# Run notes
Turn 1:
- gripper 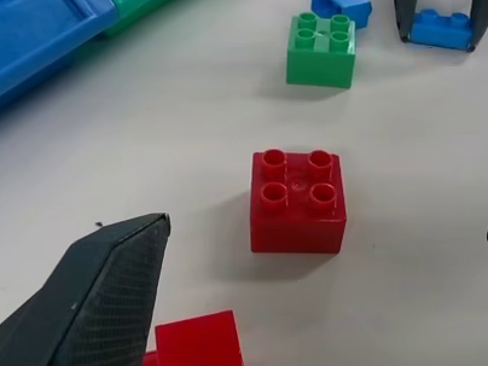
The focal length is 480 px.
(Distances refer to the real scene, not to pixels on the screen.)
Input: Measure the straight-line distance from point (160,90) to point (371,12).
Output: 12 cm
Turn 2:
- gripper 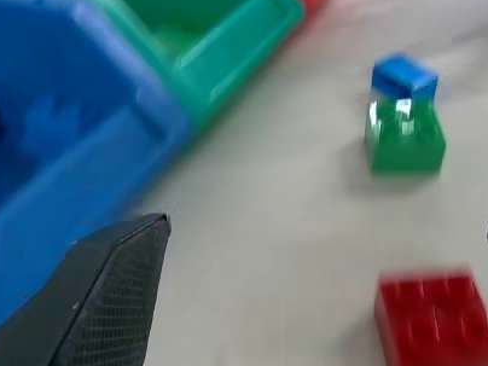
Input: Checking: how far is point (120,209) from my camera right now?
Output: 18 cm
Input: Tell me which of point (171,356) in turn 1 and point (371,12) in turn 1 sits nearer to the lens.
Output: point (171,356) in turn 1
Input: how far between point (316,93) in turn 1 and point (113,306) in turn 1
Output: 17 cm
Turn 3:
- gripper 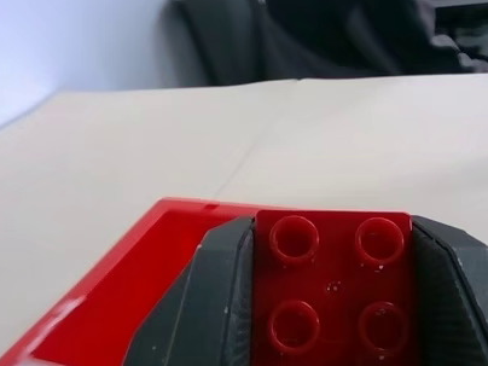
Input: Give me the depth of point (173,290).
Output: 7 cm
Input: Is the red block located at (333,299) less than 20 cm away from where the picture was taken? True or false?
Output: true
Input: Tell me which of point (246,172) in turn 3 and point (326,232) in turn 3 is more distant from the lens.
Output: point (246,172) in turn 3
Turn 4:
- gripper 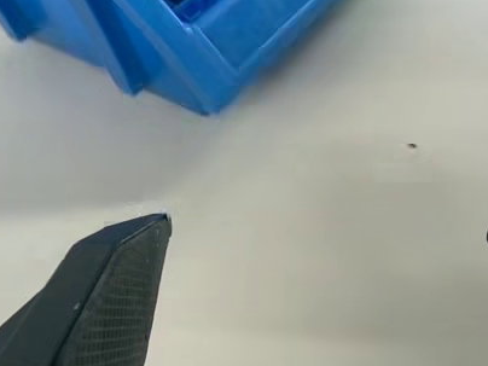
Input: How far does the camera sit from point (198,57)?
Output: 17 cm
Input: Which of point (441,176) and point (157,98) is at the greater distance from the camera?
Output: point (157,98)
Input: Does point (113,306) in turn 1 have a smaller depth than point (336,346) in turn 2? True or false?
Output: true
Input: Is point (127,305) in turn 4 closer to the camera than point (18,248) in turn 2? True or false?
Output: true
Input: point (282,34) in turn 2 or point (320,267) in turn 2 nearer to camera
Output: point (320,267) in turn 2
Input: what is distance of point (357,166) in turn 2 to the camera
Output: 22 cm
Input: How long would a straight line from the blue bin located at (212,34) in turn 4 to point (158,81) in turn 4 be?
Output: 5 cm
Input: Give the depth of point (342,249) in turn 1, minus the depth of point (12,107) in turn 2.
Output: -9 cm
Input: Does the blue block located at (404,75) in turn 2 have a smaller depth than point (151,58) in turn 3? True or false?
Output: true
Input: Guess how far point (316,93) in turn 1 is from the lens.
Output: 22 cm
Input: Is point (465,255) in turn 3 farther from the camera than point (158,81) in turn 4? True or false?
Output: false
